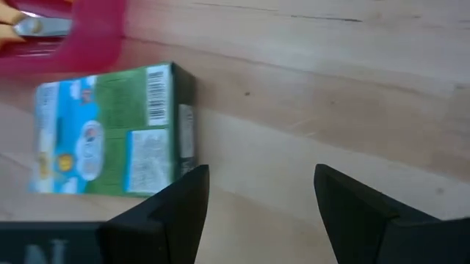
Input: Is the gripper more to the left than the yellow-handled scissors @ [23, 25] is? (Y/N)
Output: N
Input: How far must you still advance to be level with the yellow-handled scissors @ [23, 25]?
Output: Looks like 131mm.
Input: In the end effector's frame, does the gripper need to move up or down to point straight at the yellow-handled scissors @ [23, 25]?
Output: It's up.
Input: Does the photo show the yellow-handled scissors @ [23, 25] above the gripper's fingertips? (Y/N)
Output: Y.
